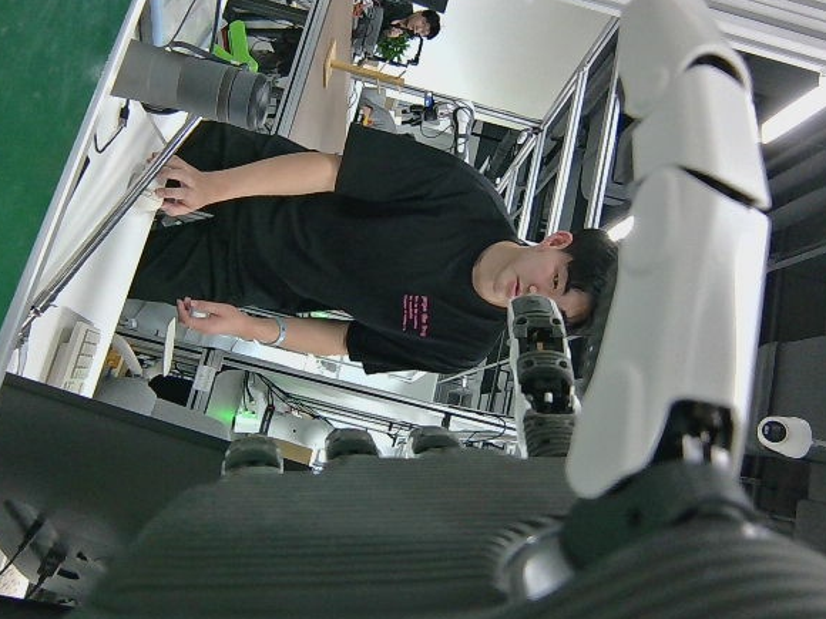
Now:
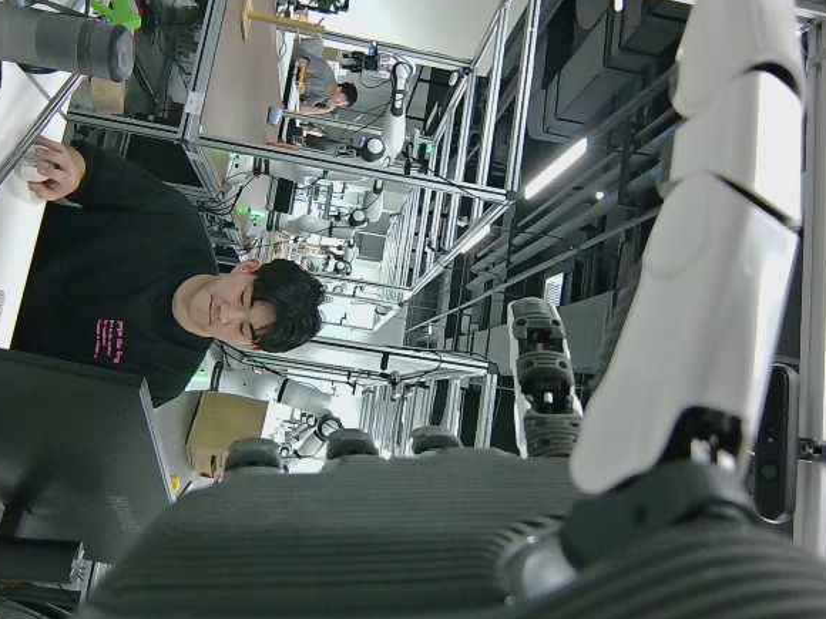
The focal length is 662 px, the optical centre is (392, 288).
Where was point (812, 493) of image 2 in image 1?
out of view
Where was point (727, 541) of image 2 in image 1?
on the gripper
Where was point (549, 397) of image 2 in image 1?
on the gripper
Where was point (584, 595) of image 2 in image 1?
on the gripper
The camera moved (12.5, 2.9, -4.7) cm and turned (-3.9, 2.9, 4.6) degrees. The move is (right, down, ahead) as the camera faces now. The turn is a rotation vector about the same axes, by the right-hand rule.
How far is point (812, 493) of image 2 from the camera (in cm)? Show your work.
Match in image 1: out of view, so can't triangulate
Depth by eye ≈ 56.4 cm
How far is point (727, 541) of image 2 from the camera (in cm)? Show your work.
Match in image 1: it moves with the camera, so can't triangulate
Depth by eye ≈ 9.1 cm
